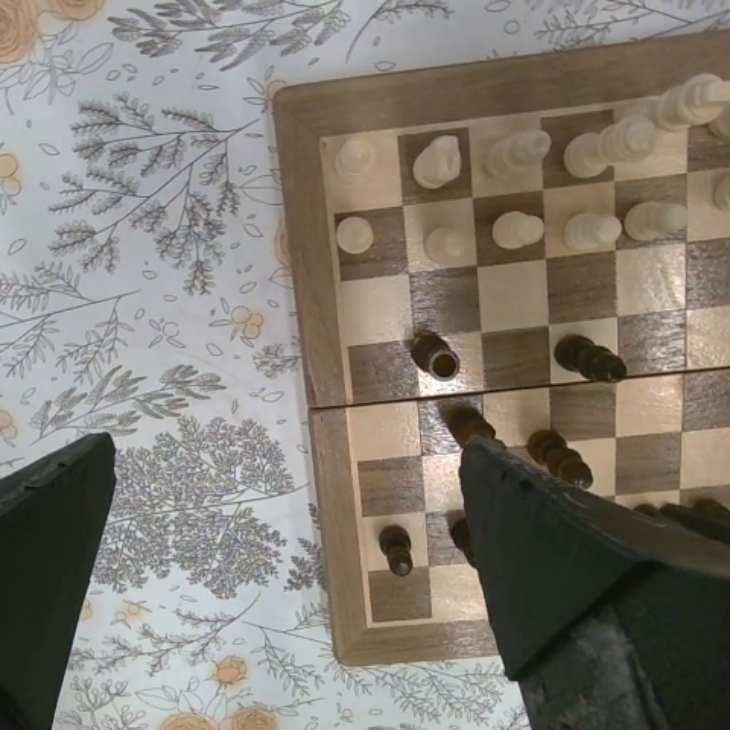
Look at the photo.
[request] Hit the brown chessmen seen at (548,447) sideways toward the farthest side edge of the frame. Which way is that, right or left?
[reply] left
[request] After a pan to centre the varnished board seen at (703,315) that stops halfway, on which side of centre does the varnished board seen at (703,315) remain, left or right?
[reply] right
